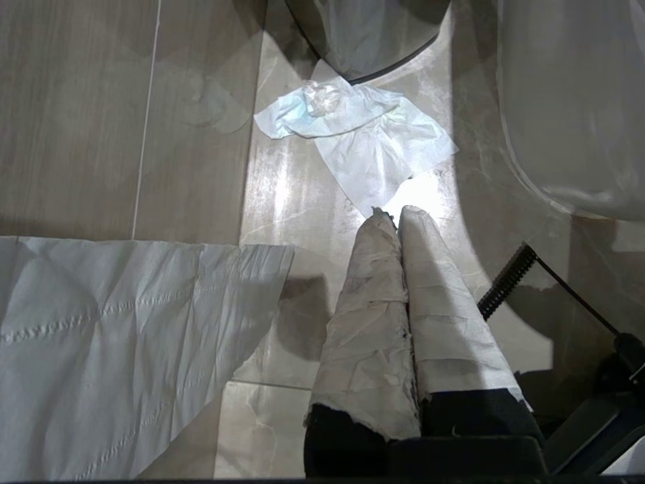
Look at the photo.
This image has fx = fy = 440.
How far apart, point to point, are the surface at <115, 88> and the surface at <199, 429>? approximately 419 mm
The surface at <371, 94> vs the surface at <160, 262>: is the first one nearer the camera? Reply YES or NO. NO
Who's farther from the camera here, the surface at <115, 88> or the surface at <187, 76>? the surface at <187, 76>
Find the depth of the surface at <638, 32>. approximately 256 mm
Give the depth of the surface at <385, 179> relative to the camera. approximately 599 mm
Estimate depth: the surface at <199, 429>. approximately 555 mm
Between the surface at <187, 76> and the surface at <371, 94>, what's the distance? approximately 269 mm
Distance between the surface at <638, 32> and the surface at <385, 179> please approximately 363 mm
